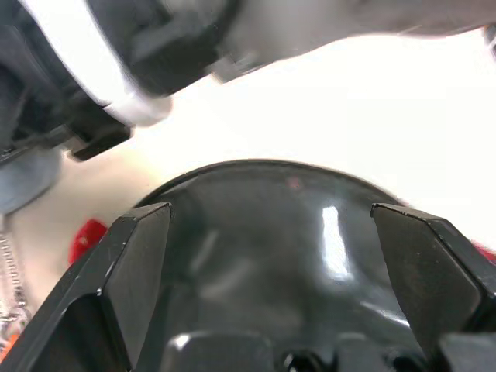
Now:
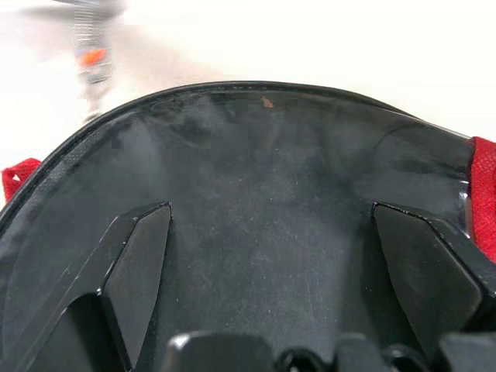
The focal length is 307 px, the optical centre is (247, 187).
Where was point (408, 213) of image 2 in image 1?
on the gripper
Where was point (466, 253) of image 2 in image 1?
on the gripper
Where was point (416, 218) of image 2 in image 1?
on the gripper
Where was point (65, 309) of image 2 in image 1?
on the gripper
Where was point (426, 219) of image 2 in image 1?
on the gripper
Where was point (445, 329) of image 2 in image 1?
on the gripper
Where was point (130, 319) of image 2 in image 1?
on the gripper
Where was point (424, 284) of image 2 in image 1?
on the gripper
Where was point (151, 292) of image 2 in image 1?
on the gripper
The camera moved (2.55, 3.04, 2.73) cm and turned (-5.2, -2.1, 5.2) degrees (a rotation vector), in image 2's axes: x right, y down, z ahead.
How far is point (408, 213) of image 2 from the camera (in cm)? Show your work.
In image 1: it moves with the camera, so can't triangulate
Depth ≈ 8.6 cm
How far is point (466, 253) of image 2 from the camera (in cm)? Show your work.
In image 1: it moves with the camera, so can't triangulate
Depth ≈ 6.7 cm
